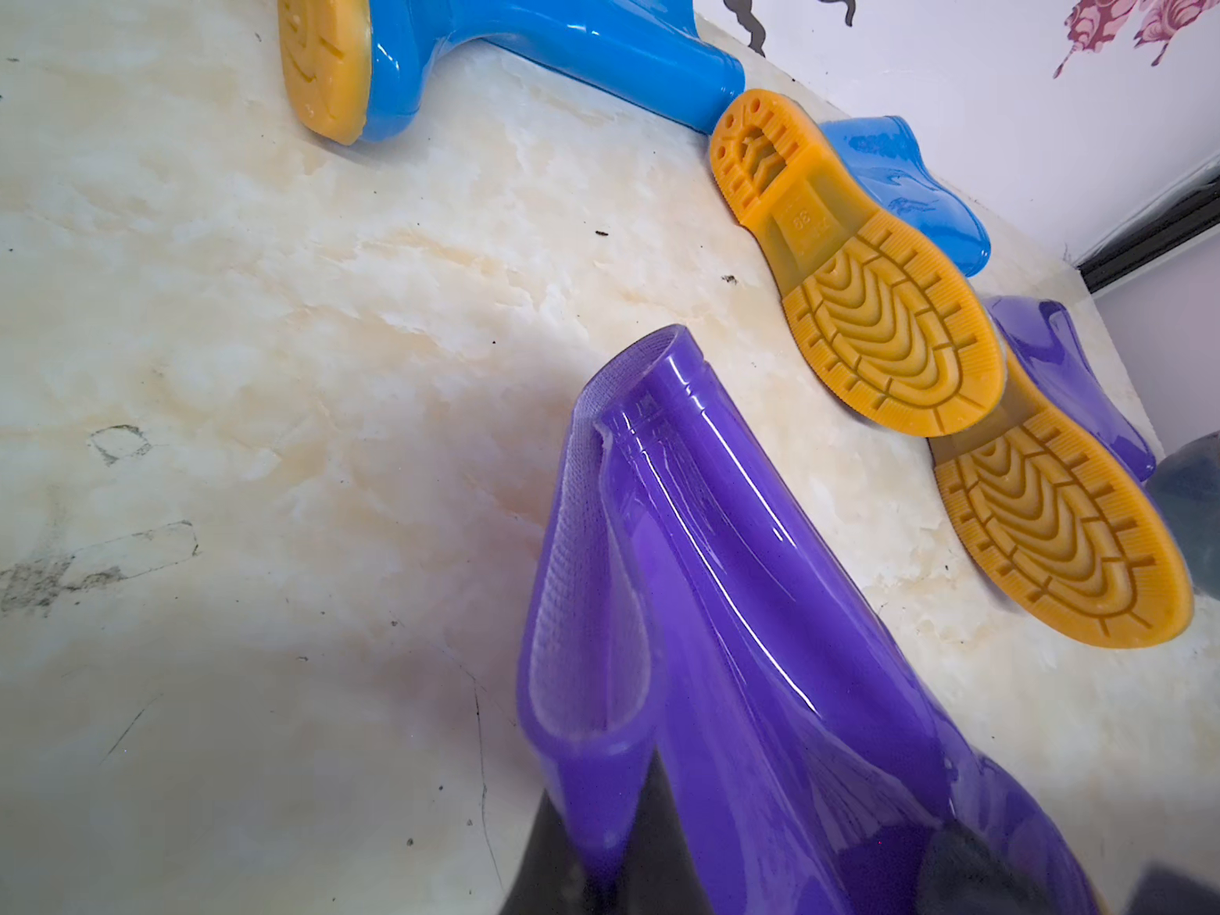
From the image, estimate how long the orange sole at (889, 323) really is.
That's around 23.6 cm.

